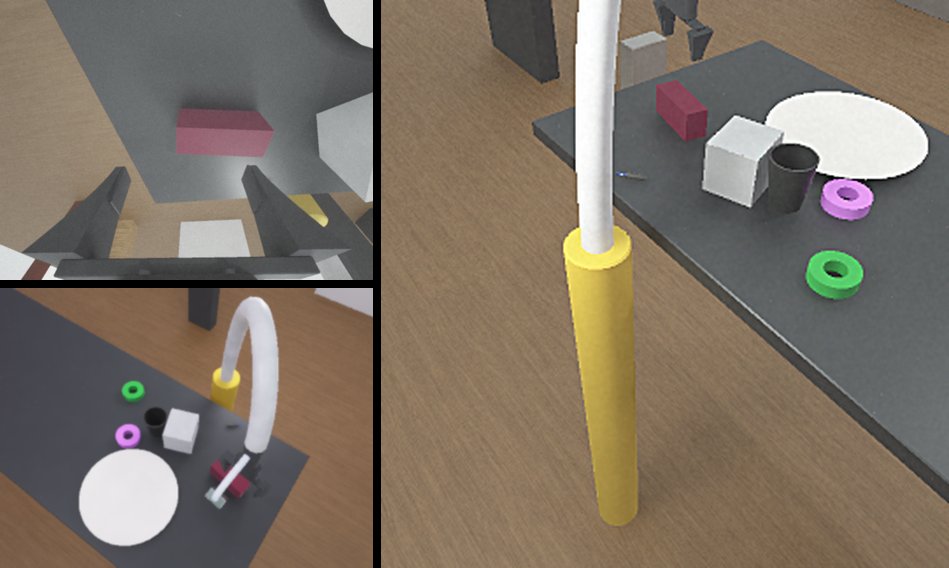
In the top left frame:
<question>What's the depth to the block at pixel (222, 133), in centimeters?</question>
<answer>16.4 centimeters.</answer>
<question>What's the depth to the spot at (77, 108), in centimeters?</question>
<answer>107.2 centimeters.</answer>
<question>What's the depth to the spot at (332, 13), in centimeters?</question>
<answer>12.8 centimeters.</answer>
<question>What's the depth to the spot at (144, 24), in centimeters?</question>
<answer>14.9 centimeters.</answer>
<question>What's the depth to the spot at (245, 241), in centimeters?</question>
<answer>174.5 centimeters.</answer>
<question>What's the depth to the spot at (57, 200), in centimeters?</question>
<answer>184.3 centimeters.</answer>
